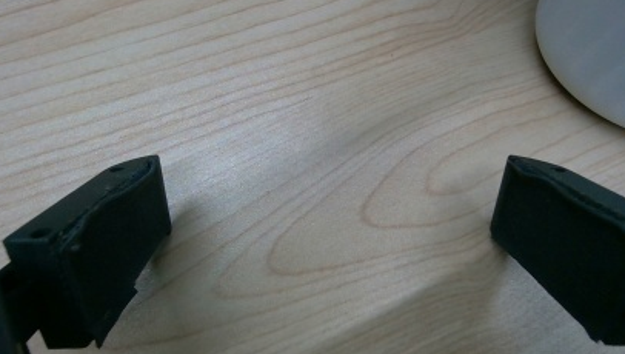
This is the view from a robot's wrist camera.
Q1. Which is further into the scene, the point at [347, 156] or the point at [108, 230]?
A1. The point at [347, 156].

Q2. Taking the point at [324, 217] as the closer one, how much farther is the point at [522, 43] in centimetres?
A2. 2.9 cm.

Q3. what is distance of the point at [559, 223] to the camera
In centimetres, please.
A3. 6.4 cm.

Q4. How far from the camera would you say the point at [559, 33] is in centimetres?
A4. 11.9 cm.

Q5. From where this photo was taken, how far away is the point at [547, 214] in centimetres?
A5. 6.7 cm.

